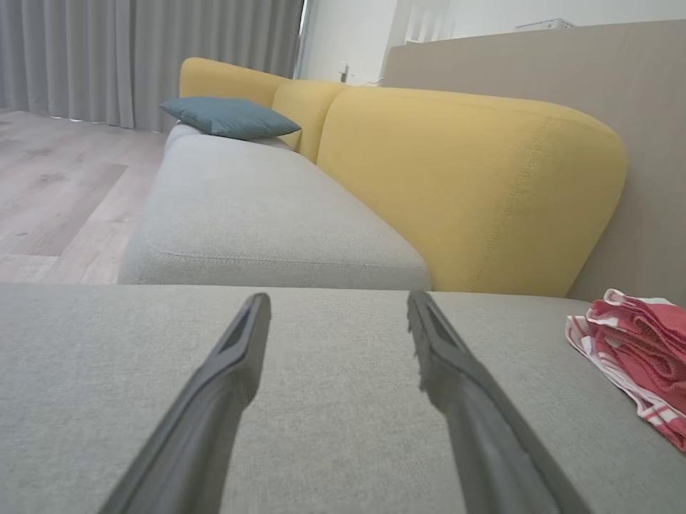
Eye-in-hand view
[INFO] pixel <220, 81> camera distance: 98 inches
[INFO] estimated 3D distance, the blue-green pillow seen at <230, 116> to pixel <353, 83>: 35 inches
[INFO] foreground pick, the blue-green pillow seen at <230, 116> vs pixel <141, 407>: pixel <141, 407>
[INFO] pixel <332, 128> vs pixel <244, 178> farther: pixel <332, 128>
